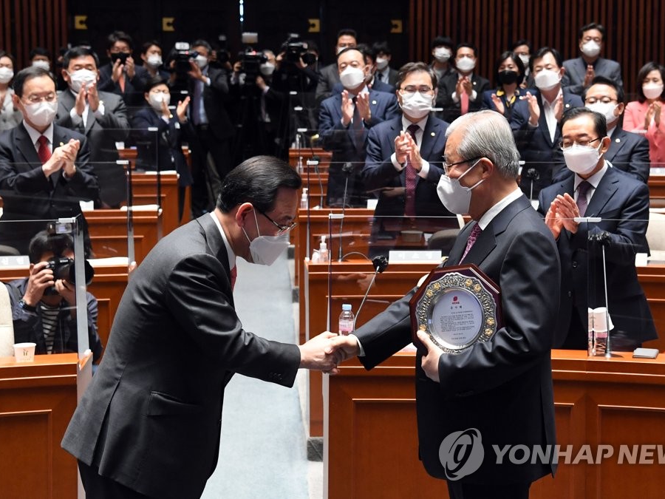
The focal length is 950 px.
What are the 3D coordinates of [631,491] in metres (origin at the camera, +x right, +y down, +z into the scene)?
(0.86, 0.70, 2.73)

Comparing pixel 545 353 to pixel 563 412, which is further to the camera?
pixel 563 412

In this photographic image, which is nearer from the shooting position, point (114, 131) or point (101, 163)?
point (101, 163)

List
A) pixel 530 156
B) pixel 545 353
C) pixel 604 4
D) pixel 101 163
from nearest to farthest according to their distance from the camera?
pixel 545 353, pixel 101 163, pixel 530 156, pixel 604 4

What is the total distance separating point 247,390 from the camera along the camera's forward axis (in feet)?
15.5

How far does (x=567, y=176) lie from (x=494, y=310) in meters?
2.11

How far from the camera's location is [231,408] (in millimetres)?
4471

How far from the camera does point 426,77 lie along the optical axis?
15.7 ft

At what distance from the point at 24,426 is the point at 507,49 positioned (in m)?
8.96

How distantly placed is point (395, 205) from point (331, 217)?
1.12 metres

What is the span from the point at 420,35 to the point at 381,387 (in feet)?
27.9

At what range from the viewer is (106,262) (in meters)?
4.34

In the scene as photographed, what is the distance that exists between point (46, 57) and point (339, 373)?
23.6ft

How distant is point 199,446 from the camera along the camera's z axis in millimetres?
2091

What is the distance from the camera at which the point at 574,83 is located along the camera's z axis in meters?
7.90

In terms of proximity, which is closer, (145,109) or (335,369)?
(335,369)

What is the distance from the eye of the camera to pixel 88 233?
4.24 m

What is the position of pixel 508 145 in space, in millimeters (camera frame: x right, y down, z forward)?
(384, -227, 2065)

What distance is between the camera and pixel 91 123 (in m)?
6.22

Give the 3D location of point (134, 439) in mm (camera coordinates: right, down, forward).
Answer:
(-422, 406, 2027)

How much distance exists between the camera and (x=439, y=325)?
210cm

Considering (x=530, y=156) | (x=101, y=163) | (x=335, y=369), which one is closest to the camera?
(x=335, y=369)

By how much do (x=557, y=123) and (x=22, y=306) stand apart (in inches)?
151
